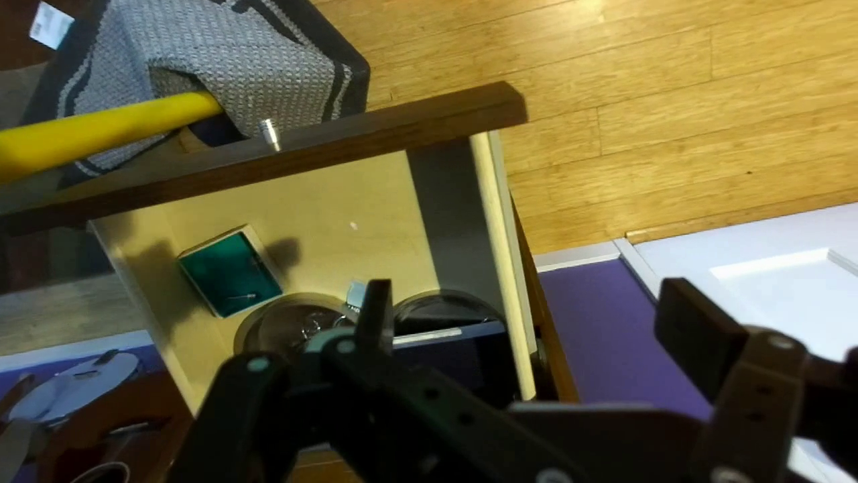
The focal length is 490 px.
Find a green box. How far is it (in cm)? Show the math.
Pixel: (232, 273)
Edges: (214, 239), (245, 309)
Apparent size = sqrt((245 - 214)^2 + (309 - 239)^2) = 77 px
Real size: about 7.3 cm
Depth = focal length * real size / apparent size = 490 * 7.3 / 77 = 46.5 cm
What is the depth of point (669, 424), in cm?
9.2
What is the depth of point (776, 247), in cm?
127.9
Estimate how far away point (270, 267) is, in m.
0.45
